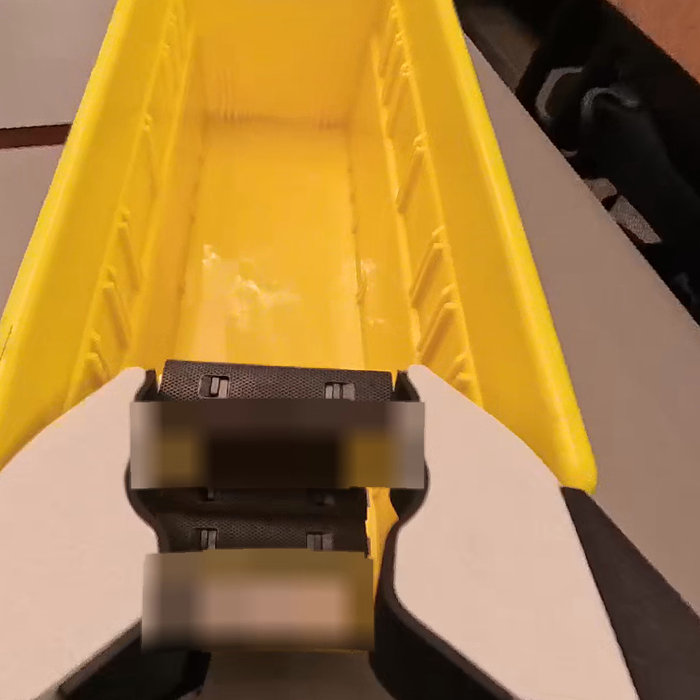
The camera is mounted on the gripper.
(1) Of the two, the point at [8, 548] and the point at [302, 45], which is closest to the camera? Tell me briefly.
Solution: The point at [8, 548], by the look of it.
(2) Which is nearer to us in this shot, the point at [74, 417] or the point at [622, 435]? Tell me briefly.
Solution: The point at [74, 417], by the look of it.
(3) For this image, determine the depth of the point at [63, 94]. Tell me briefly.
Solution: Around 32.3 centimeters.
